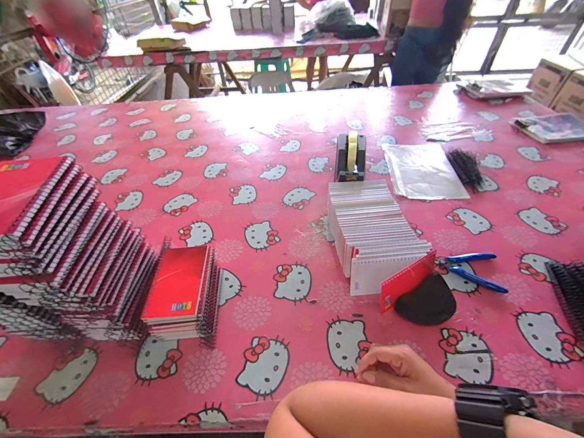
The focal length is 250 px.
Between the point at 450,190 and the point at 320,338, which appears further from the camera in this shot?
the point at 450,190

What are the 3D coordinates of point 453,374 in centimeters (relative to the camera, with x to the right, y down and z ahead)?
(24.6, 23.7, 38.7)

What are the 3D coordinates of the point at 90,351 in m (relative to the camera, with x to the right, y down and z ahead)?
(-0.346, 0.228, 0.436)

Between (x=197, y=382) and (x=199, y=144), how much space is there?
74.1cm

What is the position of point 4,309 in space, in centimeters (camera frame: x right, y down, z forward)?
(-38.6, 12.2, 34.2)

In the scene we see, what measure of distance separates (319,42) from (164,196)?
5.715ft

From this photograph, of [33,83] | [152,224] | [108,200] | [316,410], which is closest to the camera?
[316,410]

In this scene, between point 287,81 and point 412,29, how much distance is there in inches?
46.78

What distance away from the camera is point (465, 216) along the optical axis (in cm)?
59.4

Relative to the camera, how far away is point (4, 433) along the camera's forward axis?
0.374 metres

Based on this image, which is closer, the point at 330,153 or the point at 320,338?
the point at 320,338

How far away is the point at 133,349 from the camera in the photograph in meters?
0.425

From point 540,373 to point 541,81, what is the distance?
2323 mm

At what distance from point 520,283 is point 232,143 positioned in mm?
850

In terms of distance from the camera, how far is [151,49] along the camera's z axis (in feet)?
6.013

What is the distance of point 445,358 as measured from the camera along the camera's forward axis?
0.400 meters

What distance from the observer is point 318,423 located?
219 mm

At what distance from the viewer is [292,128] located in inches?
37.03

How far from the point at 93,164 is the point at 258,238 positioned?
66.7cm

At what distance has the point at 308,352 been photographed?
417 millimetres

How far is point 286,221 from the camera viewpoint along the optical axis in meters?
0.617

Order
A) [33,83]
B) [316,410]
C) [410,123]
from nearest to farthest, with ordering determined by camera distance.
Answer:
[316,410] < [410,123] < [33,83]

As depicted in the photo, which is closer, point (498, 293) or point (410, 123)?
point (498, 293)
